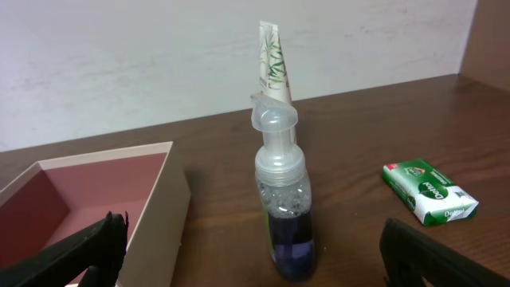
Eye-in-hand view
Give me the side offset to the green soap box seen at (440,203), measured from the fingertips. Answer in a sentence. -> To line the gripper up with the green soap box, it needs to move 198 mm right.
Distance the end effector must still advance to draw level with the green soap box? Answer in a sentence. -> Moving straight along its axis, the tool tip reaches the level of the green soap box after 150 mm.
